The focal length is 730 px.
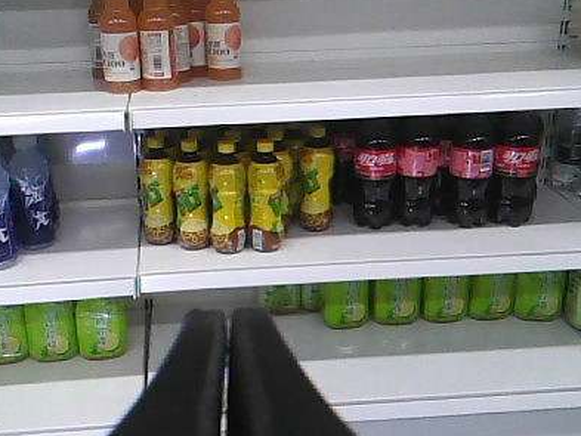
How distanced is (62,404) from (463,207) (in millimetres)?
833

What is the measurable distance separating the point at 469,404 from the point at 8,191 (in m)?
0.916

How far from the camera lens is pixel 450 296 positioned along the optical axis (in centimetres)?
156.5

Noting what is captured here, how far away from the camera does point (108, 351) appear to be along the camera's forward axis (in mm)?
1461

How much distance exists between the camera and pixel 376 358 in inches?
58.43

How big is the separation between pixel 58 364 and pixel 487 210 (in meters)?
0.890

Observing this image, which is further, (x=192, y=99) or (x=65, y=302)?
(x=65, y=302)

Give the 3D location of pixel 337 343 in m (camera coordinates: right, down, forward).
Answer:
(0.094, 0.256, 1.521)

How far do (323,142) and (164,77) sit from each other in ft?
1.064

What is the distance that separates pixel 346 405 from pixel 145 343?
438mm

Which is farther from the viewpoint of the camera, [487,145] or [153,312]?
[153,312]

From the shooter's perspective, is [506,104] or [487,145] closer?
[506,104]

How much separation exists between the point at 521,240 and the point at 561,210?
0.181 meters

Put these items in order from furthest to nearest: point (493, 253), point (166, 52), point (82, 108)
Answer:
point (493, 253), point (166, 52), point (82, 108)

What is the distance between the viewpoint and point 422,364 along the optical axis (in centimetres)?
146.9

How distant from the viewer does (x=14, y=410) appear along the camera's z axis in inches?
51.66

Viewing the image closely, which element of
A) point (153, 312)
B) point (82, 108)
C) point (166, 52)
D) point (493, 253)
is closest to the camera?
point (82, 108)

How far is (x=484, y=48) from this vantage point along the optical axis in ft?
5.051

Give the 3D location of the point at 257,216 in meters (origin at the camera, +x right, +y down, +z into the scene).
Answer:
(-0.059, -0.002, 1.306)

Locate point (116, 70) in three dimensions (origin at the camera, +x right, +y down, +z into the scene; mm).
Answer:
(-297, -252, 1214)

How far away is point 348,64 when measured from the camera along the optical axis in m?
1.446

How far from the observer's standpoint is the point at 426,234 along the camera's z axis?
4.659 feet

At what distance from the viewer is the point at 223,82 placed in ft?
4.287
